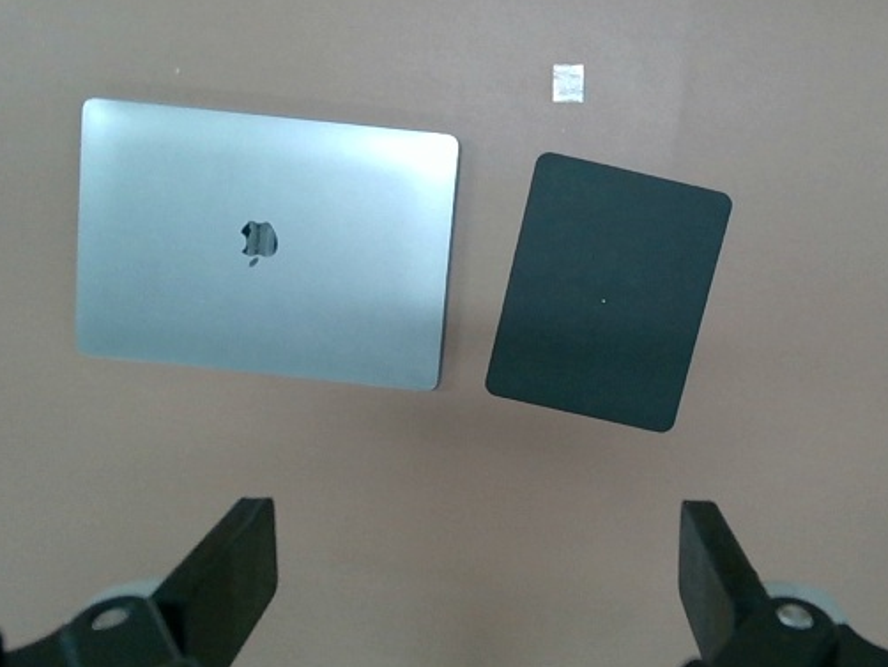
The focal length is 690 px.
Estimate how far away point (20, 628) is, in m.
0.601
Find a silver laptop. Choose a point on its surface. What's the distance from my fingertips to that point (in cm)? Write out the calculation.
Where the fingertips would meet: at (479, 516), depth: about 16.4 cm
Silver laptop: at (259, 245), depth: about 54.7 cm
Ahead = object depth - fingertip depth = 54.7 - 16.4 = 38.3 cm
Right of the fingertips: about -20.0 cm
Down from the fingertips: about -7.2 cm
Total distance = sqrt(ahead^2 + right^2 + down^2) = sqrt(38.3^2 + (-20.0)^2 + (-7.2)^2) = 43.8 cm
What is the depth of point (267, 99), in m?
0.548
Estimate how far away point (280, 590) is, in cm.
59.5
